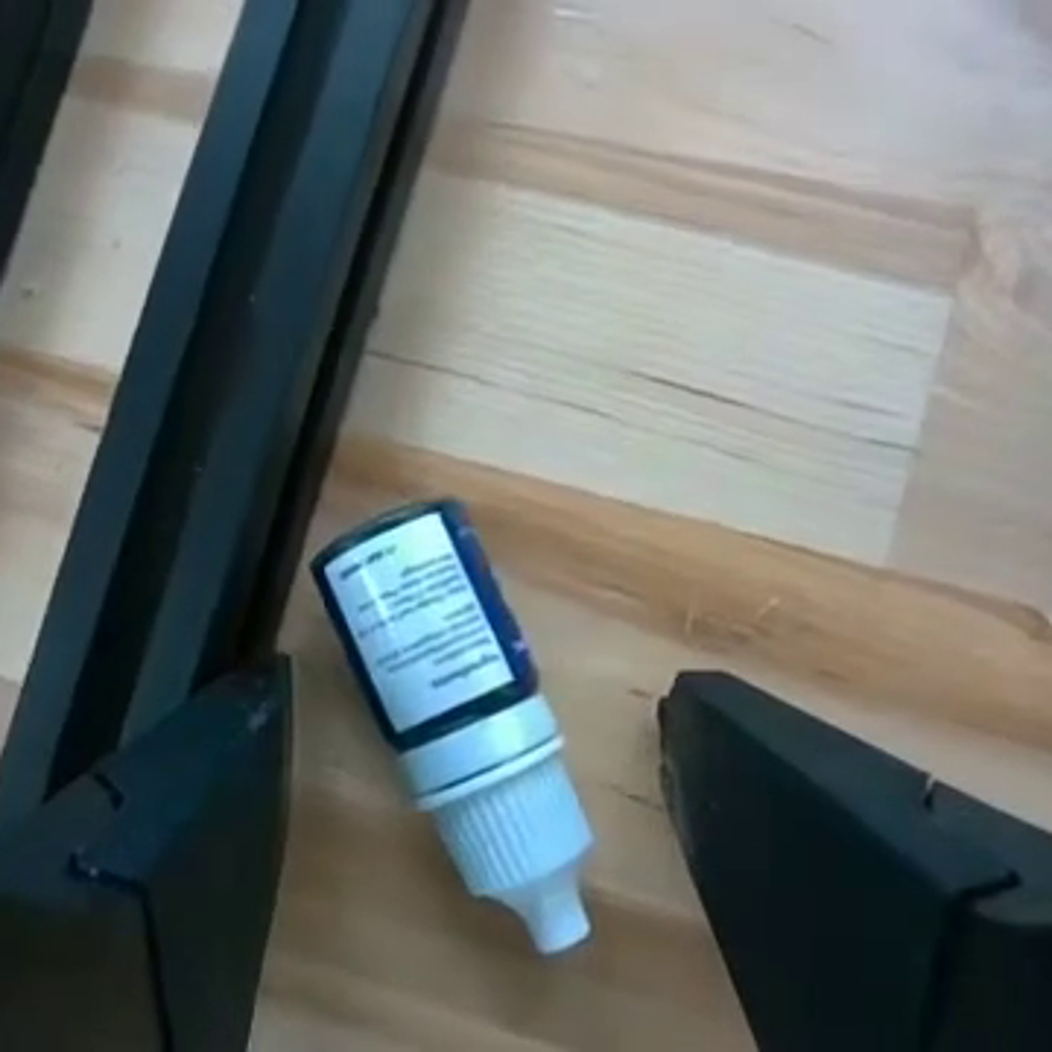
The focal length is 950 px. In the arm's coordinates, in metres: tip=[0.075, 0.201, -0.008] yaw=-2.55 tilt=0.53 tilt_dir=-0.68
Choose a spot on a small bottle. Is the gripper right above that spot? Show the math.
Small bottle: at (442, 661)
Where the gripper would land: (490, 701)
Error right in the image ≈ -0.003 m
Error up in the image ≈ 0.004 m
Image right, in the arm's axes = (cos(yaw), sin(yaw)) = (cos(-2.55), sin(-2.55)) = (-0.830, -0.558)
Image up, in the arm's axes = (-sin(yaw), cos(yaw)) = (0.558, -0.830)
Move = error right · image right + error up · image up = -0.003 · (-0.830, -0.558) + 0.004 · (0.558, -0.830) = (0.005, -0.002) m
Target = tip + move = (0.075, 0.201) + (0.005, -0.002) = (0.080, 0.199) m
Length of the move = √(0.005² + (-0.002)²) = 0.005 m
Lined up (within 0.02 m)? 0.005 < 0.02, so yes
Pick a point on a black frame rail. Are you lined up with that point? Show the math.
Black frame rail: at (226, 384)
Where the gripper would land: (490, 701)
Error right in the image ≈ -0.029 m
Error up in the image ≈ 0.036 m
Image right, in the arm's axes = (cos(yaw), sin(yaw)) = (cos(-2.55), sin(-2.55)) = (-0.830, -0.558)
Image up, in the arm's axes = (-sin(yaw), cos(yaw)) = (0.558, -0.830)
Move = error right · image right + error up · image up = -0.029 · (-0.830, -0.558) + 0.036 · (0.558, -0.830) = (0.044, -0.014) m
Target = tip + move = (0.075, 0.201) + (0.044, -0.014) = (0.119, 0.187) m
Length of the move = √(0.044² + (-0.014)²) = 0.046 m
Lined up (within 0.02 m)? 0.046 ≥ 0.02, so no
